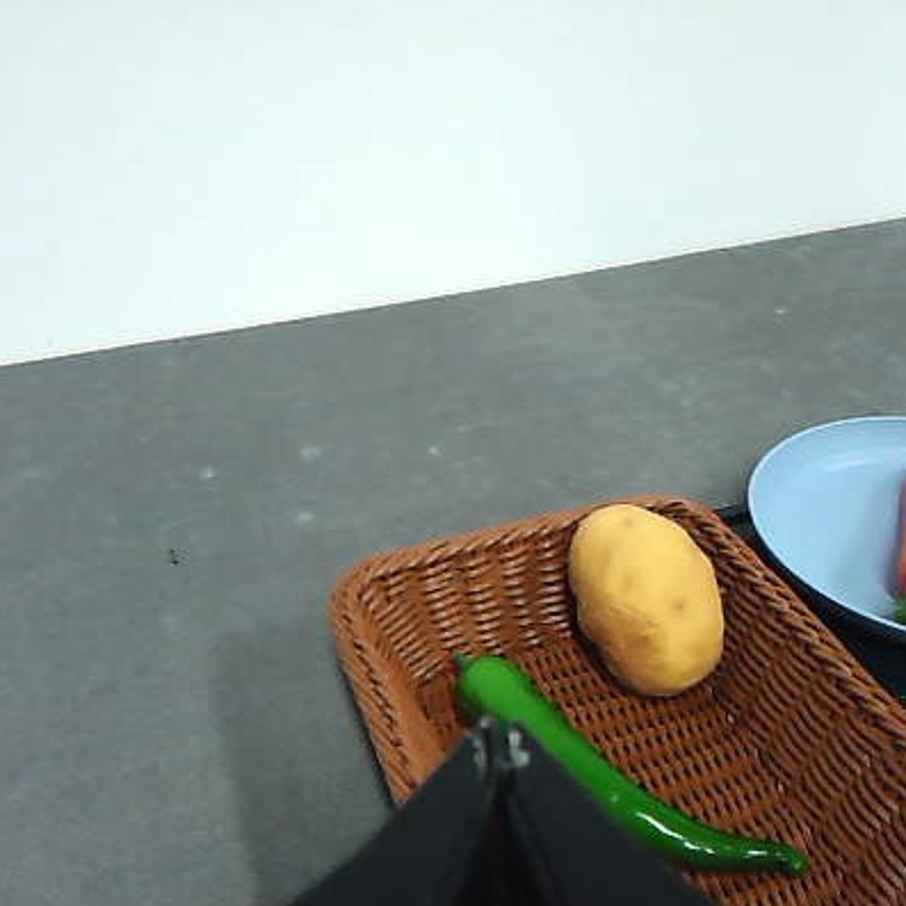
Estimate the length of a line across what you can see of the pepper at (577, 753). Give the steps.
Actual span: about 14.2 cm
Edges: (460, 675), (751, 868)
Span in pixels = sqrt((751 - 460)^2 + (868 - 675)^2) = 349 px
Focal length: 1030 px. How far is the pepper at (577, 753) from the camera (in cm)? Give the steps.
Depth = focal length * actual span / span in pixels = 1030 * 14.2 / 349 = 41.9 cm
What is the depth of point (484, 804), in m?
0.108
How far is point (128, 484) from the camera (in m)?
0.645
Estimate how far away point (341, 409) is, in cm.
71.0
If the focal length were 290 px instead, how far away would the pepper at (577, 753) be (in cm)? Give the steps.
Depth = focal length * actual span / span in pixels = 290 * 14.2 / 349 = 11.8 cm
